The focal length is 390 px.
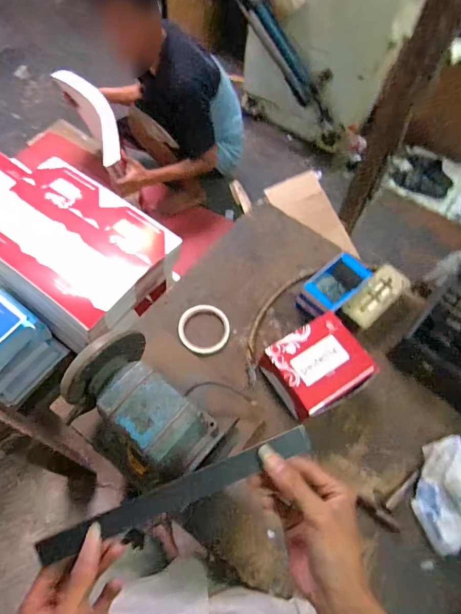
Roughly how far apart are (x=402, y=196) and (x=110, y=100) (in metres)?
1.46

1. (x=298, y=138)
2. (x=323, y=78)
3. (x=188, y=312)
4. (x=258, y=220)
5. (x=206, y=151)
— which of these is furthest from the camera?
(x=298, y=138)

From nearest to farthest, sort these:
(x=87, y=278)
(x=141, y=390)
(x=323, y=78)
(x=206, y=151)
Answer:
(x=141, y=390) → (x=87, y=278) → (x=206, y=151) → (x=323, y=78)

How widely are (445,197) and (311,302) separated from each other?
1854mm

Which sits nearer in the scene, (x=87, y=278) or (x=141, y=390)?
(x=141, y=390)

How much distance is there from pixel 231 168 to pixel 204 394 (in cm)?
130.0

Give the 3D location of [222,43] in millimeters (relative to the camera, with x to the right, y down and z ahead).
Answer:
(-47, -1380, 2154)

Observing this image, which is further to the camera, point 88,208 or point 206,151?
point 206,151

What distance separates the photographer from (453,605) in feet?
1.83

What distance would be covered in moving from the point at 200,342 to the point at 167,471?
27.9 centimetres

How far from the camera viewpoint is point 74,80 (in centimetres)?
148.2

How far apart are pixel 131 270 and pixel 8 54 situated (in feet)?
6.66

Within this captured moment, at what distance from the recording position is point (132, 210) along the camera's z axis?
124.2 centimetres

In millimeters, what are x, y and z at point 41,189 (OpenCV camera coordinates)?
(-599, -369, 1231)

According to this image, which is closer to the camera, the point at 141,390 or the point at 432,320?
the point at 141,390

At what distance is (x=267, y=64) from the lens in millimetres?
2029

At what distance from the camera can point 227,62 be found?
7.159 ft

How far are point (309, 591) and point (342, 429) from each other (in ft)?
1.15

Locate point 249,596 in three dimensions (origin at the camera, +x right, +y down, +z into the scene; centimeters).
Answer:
(2.4, 38.5, 50.2)

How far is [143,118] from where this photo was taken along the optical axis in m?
1.45

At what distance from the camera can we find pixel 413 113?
2130 millimetres

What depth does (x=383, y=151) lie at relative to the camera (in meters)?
2.01

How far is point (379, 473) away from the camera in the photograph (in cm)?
63.2
